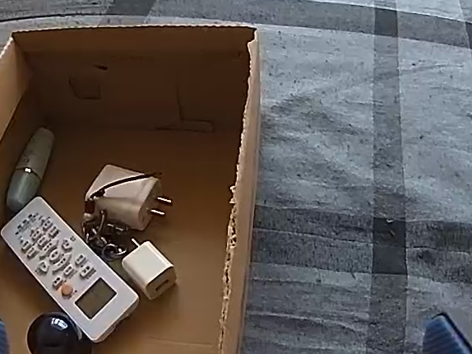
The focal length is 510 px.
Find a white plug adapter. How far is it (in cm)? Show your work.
Location: (130, 201)
Opposite edges: (92, 181), (163, 210)
Size in pixels = √((163 − 92)² + (210 − 181)²) = 77 px
Real size ≈ 6.3 cm
Distance = focal length × real size ÷ size in pixels = 510 × 6.3 ÷ 77 = 41.7 cm
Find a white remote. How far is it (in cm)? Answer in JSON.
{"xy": [57, 257], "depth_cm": 36.6}
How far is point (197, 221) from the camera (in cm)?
40.8
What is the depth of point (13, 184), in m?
0.413
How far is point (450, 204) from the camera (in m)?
0.397
